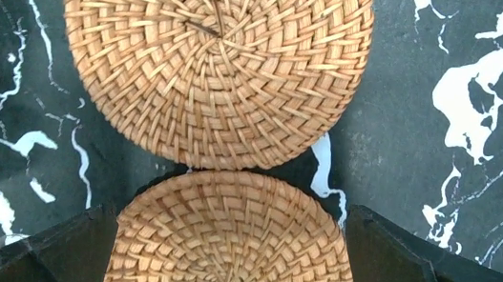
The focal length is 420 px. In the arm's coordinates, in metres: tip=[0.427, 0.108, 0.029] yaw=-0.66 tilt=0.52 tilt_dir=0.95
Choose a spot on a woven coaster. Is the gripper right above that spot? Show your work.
Woven coaster: at (219, 17)
Spot straight below the gripper: (228, 202)
Error right in the image ~ -0.002 m
Error up in the image ~ 0.067 m
Image right, in the arm's axes = (cos(yaw), sin(yaw)) = (cos(-0.66), sin(-0.66)) = (0.790, -0.613)
Image up, in the arm's axes = (-sin(yaw), cos(yaw)) = (0.613, 0.790)
Move = error right * image right + error up * image up = -0.002 * (0.790, -0.613) + 0.067 * (0.613, 0.790) = (0.039, 0.054) m
Goal = tip + move = (0.427, 0.108) + (0.039, 0.054) = (0.466, 0.162) m
Length of the move = sqrt(0.039**2 + 0.054**2) = 0.067 m
Lined up (within 0.02 m)? 0.067 >= 0.02, so no
